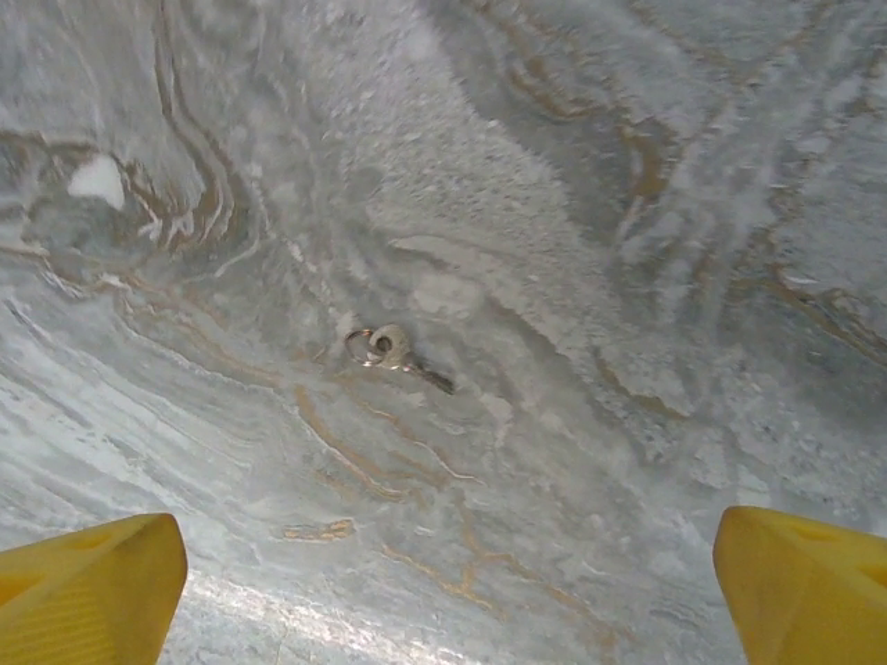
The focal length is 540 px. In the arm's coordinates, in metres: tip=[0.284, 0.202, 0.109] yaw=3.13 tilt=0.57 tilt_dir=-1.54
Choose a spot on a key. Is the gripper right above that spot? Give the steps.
Key: pixel (397, 353)
Going straight down, the gripper lands at: (458, 470)
Gap right in the image ≈ -0.020 m
Gap up in the image ≈ 0.041 m
Image right, in the arm's axes = (cos(yaw), sin(yaw)) = (cos(3.13), sin(3.13)) = (-1.000, 0.012)
Image up, in the arm's axes = (-sin(yaw), cos(yaw)) = (-0.012, -1.000)
Move = gap right × image right + gap up × image up = -0.020 × (-1.000, 0.012) + 0.041 × (-0.012, -1.000) = (0.020, -0.041) m
Goal = tip + move = (0.284, 0.202) + (0.020, -0.041) = (0.304, 0.161) m
Distance to move = √(0.020² + (-0.041)²) = 0.046 m
Lined up (within 0.02 m)? 0.046 ≥ 0.02, so no
